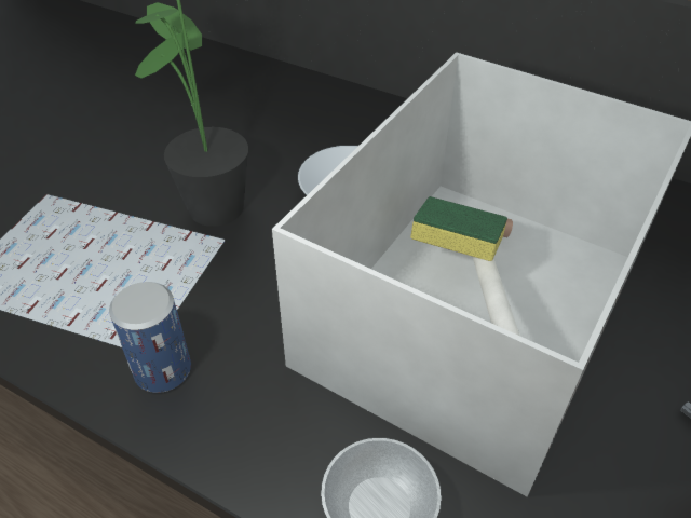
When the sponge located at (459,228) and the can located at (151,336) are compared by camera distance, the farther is the sponge.
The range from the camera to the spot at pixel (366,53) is 117.9 cm.
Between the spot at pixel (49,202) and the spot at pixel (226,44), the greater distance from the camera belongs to the spot at pixel (226,44).
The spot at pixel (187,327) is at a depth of 82.8 cm.
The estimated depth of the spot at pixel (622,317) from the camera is 84.2 cm.
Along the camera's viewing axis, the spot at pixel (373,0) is 110.7 cm out.
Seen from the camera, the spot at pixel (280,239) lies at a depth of 63.4 cm.
